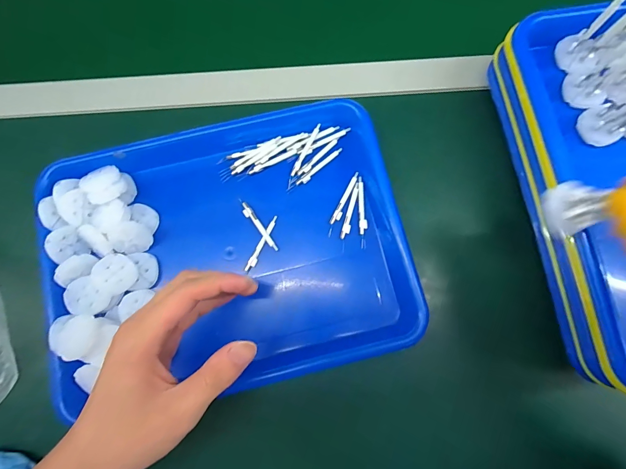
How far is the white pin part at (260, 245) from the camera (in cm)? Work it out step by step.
Edges: (277, 216), (246, 273)
True span ≈ 6.4 cm
Span in pixels = √((277 - 246)² + (273 - 216)²) = 65 px
Focal length ≈ 340 px
Depth = focal length × true span / span in pixels = 340 × 6.4 / 65 = 33.5 cm
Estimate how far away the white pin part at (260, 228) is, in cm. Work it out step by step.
Edges: (241, 204), (278, 248)
True span ≈ 5.7 cm
Span in pixels = √((278 - 241)² + (248 - 204)²) = 57 px
Depth = focal length × true span / span in pixels = 340 × 5.7 / 57 = 34.0 cm
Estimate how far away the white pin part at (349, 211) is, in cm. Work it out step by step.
Edges: (357, 183), (341, 239)
True span ≈ 5.8 cm
Span in pixels = √((357 - 341)² + (239 - 183)²) = 58 px
Depth = focal length × true span / span in pixels = 340 × 5.8 / 58 = 34.0 cm
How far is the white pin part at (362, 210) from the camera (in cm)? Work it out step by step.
Edges: (361, 177), (362, 236)
True span ≈ 5.9 cm
Span in pixels = √((362 - 361)² + (236 - 177)²) = 59 px
Depth = focal length × true span / span in pixels = 340 × 5.9 / 59 = 34.0 cm
